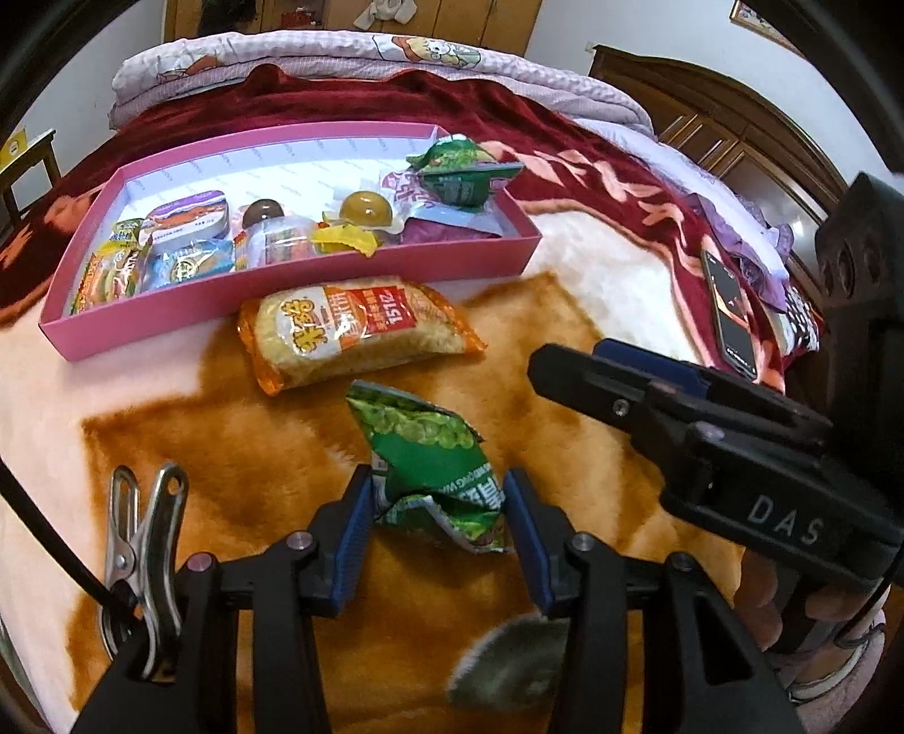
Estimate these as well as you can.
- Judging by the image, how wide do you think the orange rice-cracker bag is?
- 1.6 inches
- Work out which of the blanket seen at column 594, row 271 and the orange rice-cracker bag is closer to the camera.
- The orange rice-cracker bag
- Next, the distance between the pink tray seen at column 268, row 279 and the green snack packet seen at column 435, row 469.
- 4.1 inches
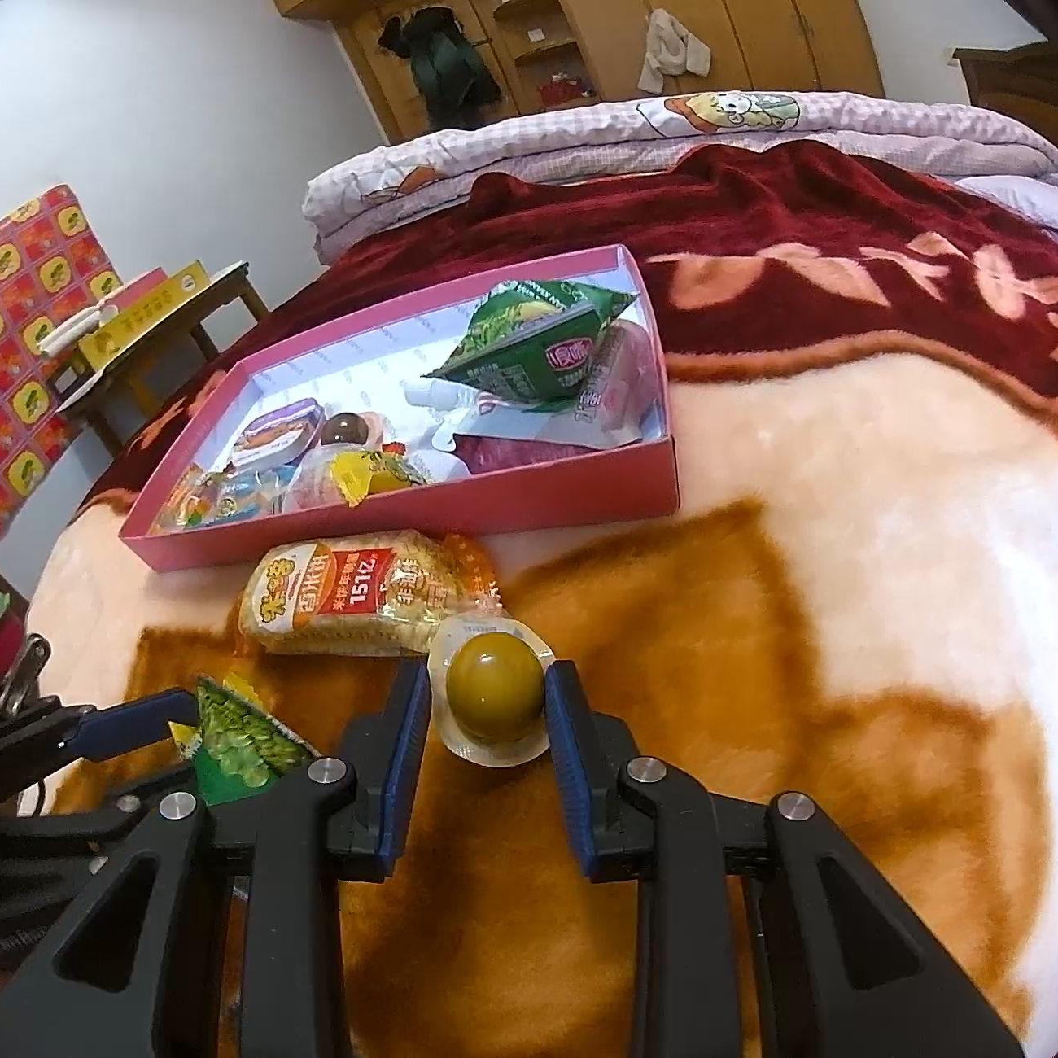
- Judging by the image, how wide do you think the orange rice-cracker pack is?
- 1.6 inches
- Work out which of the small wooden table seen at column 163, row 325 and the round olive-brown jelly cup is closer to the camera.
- The round olive-brown jelly cup
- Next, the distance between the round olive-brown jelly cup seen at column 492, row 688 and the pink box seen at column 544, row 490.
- 2.5 inches
